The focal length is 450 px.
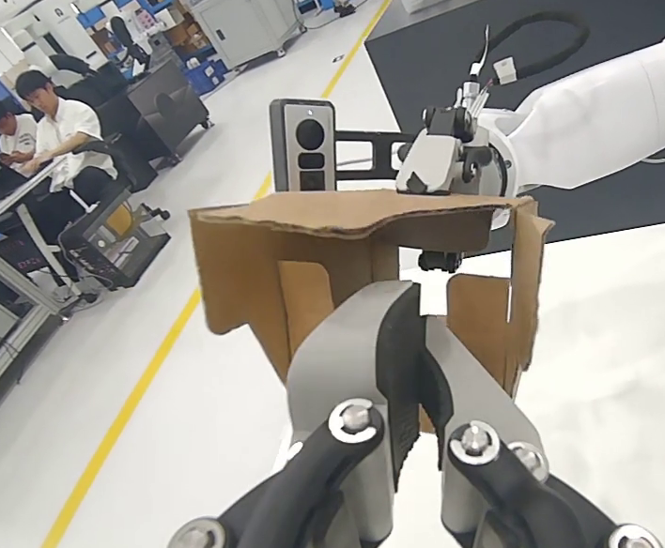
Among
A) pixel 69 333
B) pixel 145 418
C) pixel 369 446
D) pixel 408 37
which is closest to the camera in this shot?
pixel 369 446

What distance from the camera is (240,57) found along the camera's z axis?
20.080ft

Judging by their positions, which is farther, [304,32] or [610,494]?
[304,32]

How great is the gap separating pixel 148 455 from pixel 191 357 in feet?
1.544

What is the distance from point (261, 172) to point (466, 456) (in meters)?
3.395

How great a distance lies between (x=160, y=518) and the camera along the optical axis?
61.18 inches

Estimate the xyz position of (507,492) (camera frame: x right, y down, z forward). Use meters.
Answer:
(0.030, 0.037, 0.070)

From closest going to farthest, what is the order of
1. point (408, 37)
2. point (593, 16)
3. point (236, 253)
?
point (236, 253) → point (593, 16) → point (408, 37)

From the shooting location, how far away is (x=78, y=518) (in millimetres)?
1751

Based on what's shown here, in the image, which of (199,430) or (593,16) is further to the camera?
(199,430)

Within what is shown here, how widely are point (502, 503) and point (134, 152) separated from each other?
15.398 feet

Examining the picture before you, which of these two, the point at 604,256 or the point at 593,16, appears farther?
the point at 593,16

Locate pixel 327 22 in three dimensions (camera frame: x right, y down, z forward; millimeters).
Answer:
(-51, -3167, 6053)

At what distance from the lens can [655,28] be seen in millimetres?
874

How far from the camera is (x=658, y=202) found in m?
1.168

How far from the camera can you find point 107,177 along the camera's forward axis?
10.694 ft

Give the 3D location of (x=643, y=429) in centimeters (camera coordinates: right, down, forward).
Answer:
(32.6, 16.2, 40.9)

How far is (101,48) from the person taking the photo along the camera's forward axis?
15.405 feet

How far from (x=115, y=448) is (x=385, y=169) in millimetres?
2023

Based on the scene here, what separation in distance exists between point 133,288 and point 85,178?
0.802 m

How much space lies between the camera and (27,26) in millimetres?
4085

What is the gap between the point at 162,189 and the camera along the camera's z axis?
13.660 ft

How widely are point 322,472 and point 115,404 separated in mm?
2368
